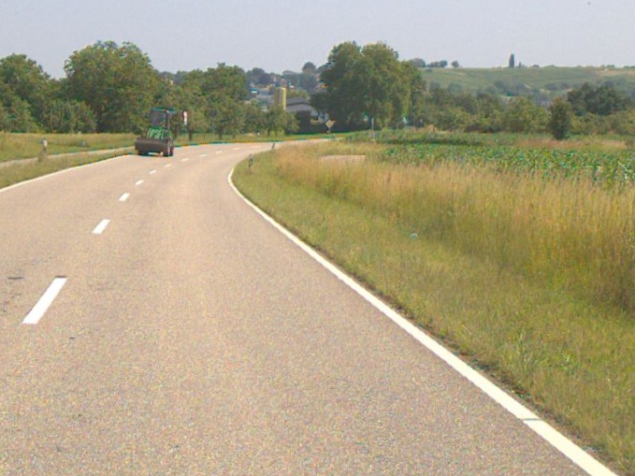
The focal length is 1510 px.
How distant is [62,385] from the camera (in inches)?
365

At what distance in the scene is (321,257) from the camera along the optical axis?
66.7 ft

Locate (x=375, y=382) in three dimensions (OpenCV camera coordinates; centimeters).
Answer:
(37, 88, 985)

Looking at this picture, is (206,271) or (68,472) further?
(206,271)

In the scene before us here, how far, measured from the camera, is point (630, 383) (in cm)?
920

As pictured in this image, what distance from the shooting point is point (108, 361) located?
10471 mm

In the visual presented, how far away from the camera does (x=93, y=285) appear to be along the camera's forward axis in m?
15.5

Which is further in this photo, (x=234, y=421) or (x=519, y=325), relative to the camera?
(x=519, y=325)

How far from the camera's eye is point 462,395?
367 inches

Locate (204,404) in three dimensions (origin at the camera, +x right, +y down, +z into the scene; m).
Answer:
(-0.66, 0.91, 8.76)

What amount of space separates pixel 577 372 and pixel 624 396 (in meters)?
0.57

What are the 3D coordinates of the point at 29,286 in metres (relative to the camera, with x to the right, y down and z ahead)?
(-2.92, 0.47, 15.20)

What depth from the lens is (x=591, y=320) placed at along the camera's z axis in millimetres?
12589

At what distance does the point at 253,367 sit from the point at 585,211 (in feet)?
25.1

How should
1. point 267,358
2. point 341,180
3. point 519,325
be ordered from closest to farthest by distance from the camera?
point 267,358
point 519,325
point 341,180

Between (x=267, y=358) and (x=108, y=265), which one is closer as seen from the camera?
(x=267, y=358)

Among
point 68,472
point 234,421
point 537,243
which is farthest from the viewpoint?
point 537,243

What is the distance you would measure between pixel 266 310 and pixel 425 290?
5.81 feet

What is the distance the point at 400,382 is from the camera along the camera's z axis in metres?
9.75

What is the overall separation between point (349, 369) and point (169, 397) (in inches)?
67.8

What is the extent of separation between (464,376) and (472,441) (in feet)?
6.99

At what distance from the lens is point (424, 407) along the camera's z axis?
348 inches

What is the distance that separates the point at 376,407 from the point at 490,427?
86cm
